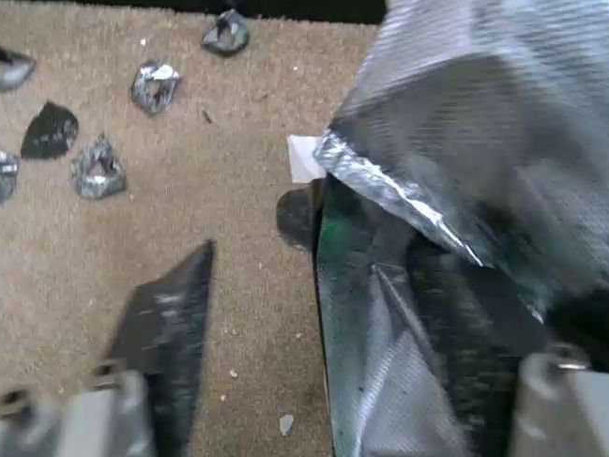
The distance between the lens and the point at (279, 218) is 0.452 m.
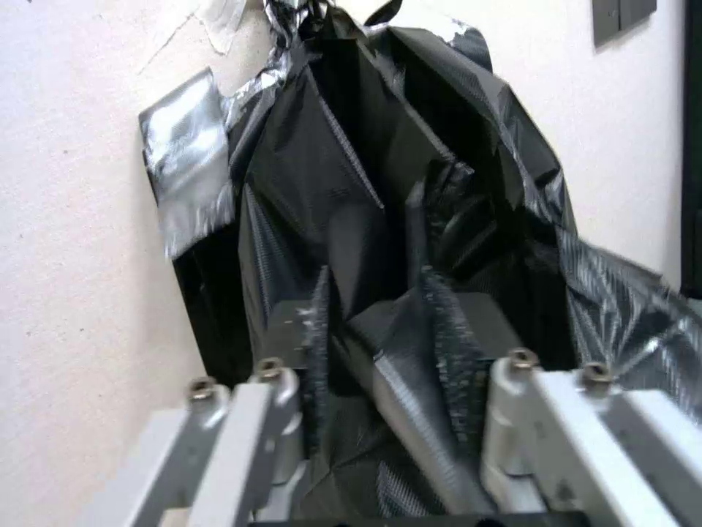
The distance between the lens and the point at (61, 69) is 0.237 m.
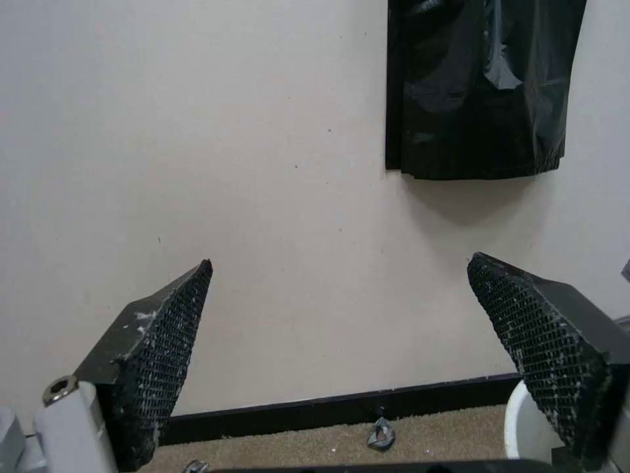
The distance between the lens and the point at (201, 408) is 0.670 m.
